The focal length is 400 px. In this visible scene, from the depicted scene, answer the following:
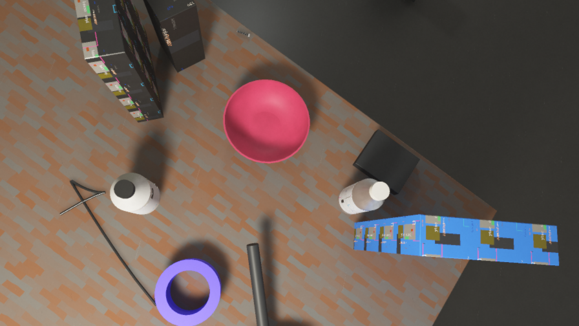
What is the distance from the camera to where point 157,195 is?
737 millimetres

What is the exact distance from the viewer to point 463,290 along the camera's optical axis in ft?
5.708

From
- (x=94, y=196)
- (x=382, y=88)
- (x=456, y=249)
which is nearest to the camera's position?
(x=456, y=249)

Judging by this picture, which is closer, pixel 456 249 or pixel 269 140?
pixel 456 249

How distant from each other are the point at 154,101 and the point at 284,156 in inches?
10.27

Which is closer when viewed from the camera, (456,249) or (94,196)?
(456,249)

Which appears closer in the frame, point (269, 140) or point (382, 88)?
point (269, 140)

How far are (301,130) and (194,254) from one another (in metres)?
0.318

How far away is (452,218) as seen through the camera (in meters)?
0.527

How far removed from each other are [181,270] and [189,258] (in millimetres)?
50

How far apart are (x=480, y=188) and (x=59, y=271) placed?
1718mm

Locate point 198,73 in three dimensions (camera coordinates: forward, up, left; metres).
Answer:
(0.826, 0.186, 0.189)

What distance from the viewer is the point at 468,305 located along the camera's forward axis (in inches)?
68.10

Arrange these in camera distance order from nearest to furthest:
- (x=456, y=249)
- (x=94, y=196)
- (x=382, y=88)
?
1. (x=456, y=249)
2. (x=94, y=196)
3. (x=382, y=88)

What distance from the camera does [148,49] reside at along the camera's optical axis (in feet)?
2.601

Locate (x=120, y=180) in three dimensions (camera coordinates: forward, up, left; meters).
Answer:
(0.634, -0.028, 0.270)

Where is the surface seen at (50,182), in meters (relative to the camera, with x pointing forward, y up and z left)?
(0.748, -0.036, 0.451)

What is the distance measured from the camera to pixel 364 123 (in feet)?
2.801

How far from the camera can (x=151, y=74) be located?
2.475 feet

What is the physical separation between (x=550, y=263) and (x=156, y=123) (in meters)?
0.703

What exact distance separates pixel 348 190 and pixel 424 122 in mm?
1260

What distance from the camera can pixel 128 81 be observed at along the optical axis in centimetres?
60.1

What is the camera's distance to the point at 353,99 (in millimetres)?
1837
